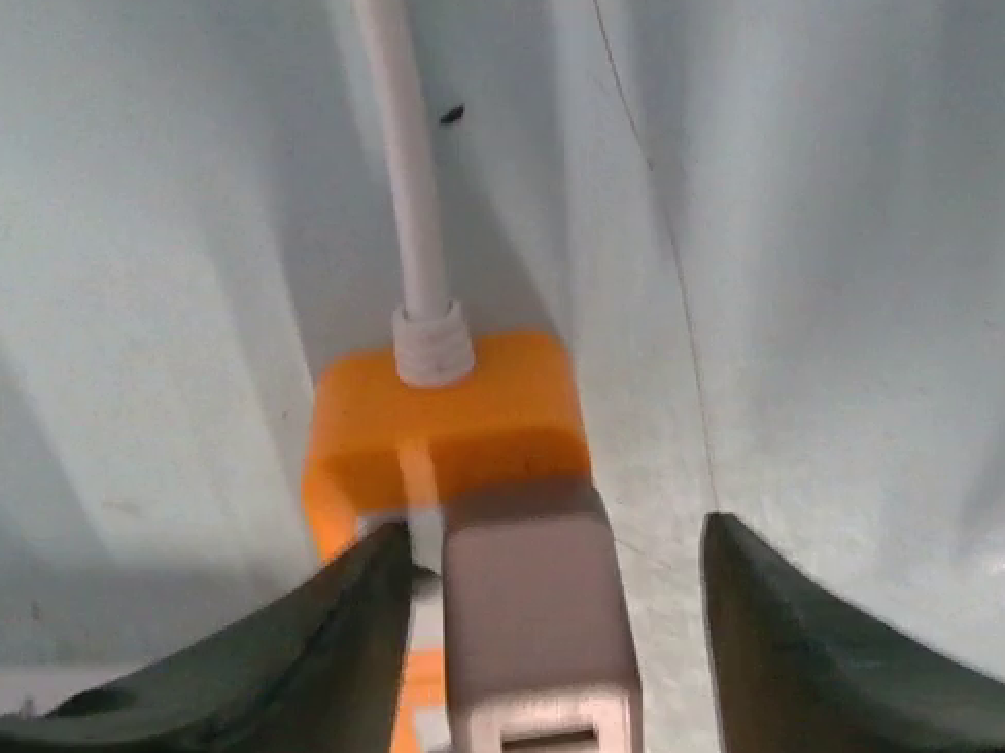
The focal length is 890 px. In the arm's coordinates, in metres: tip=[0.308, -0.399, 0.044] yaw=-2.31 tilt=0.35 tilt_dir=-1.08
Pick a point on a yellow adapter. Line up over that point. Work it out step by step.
Yellow adapter: at (414, 447)
Going straight down, the gripper lands at: (556, 533)
Error right in the image ≈ -0.022 m
Error up in the image ≈ 0.017 m
Image right, in the arm's axes = (cos(yaw), sin(yaw)) = (cos(-2.31), sin(-2.31)) = (-0.674, -0.739)
Image up, in the arm's axes = (-sin(yaw), cos(yaw)) = (0.739, -0.674)
Move = error right × image right + error up × image up = -0.022 × (-0.674, -0.739) + 0.017 × (0.739, -0.674) = (0.027, 0.005) m
Goal = tip + move = (0.308, -0.399) + (0.027, 0.005) = (0.335, -0.394) m
Length of the move = √(0.027² + 0.005²) = 0.027 m
Lined up already (within 0.02 m)? 0.027 ≥ 0.02, so no
